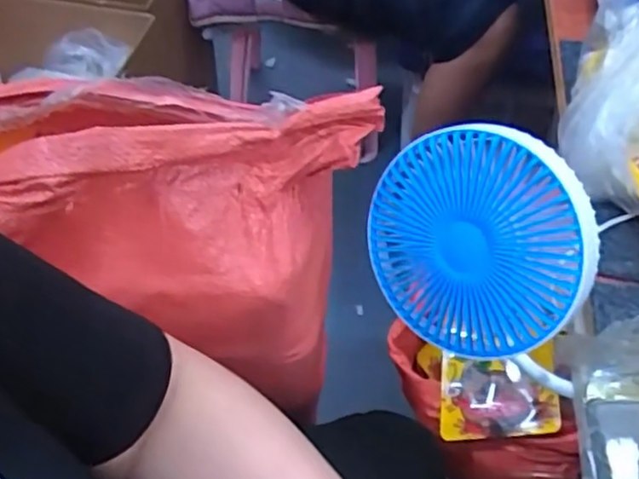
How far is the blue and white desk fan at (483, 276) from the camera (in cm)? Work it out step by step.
Endpoints: (483, 122), (483, 360)
Physical size ≈ 17.2 cm
Size in the image = 360 - 122 = 238 px
Focal length ≈ 660 px
Distance from the camera = focal length * physical size / size in the image = 660 * 17.2 / 238 = 47.7 cm
